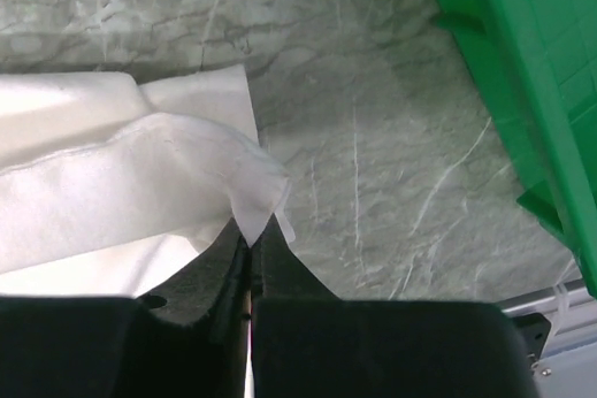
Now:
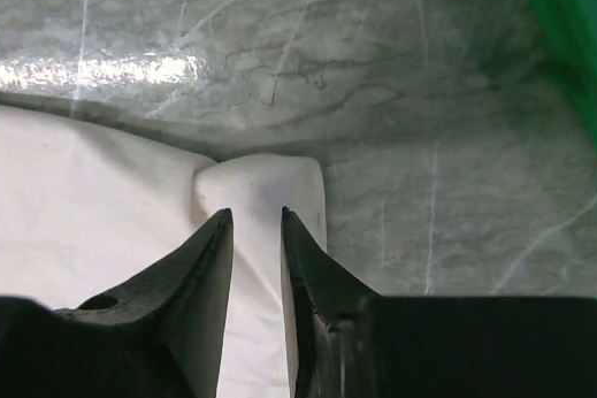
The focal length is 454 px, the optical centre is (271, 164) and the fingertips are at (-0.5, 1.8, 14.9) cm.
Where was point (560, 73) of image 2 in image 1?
[453, 19]
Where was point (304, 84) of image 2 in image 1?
[231, 50]
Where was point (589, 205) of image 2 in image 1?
[477, 141]
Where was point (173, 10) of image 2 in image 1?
out of view
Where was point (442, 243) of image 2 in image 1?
[366, 193]
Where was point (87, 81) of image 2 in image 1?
out of view
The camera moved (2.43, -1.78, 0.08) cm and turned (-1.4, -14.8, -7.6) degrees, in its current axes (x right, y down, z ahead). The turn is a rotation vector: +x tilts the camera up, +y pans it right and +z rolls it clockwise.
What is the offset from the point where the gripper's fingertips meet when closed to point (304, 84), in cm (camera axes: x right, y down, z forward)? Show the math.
Same point in image 1: (231, 50)
Lens distortion: small
With the camera's turn undone = (231, 50) rotated by (1.4, 14.8, 7.6) degrees = (366, 40)
Shift in x = 366 - 304 = 62 px
Pixels from centre = 366 - 271 = 95 px
Depth = (focal length * move right - pixels from centre * move ahead) / shift = (454 * 2.43 - 95 * 0.08) / 62 = (1103.22 - 7.6) / 62 = 1095.62 / 62 = 17.7 cm
Right of the camera = (x - centre x) * depth / focal length = (304 - 271) * 17.7 / 454 = 1.3 cm
Down from the camera = (y - centre y) * depth / focal length = (84 - 164) * 17.7 / 454 = -3.1 cm
From the fingertips = (right, down, depth) - fingertips = (1.3, -3.1, 17.7) - (-0.5, 1.8, 14.9) = (1.8, -4.9, 2.8) cm
Is that point where the fingertips would close? no
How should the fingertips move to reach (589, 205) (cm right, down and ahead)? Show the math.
Same point in image 1: (477, 141)
Lens distortion: small
With the camera's turn undone = (477, 141) rotated by (1.4, 14.8, 7.6) degrees = (644, 166)
Shift in x = 644 - 589 = 55 px
Pixels from centre = 644 - 271 = 373 px
Depth = (focal length * move right - pixels from centre * move ahead) / shift = (454 * 2.43 - 373 * 0.08) / 55 = (1103.22 - 29.84) / 55 = 1073.38 / 55 = 19.5 cm
Right of the camera: about 13.9 cm
Down from the camera: about 1.8 cm
From the fingertips = (right, down, depth) - fingertips = (13.9, 1.8, 19.5) - (-0.5, 1.8, 14.9) = (14.4, 0.0, 4.6) cm
Is that point where the fingertips would close? no
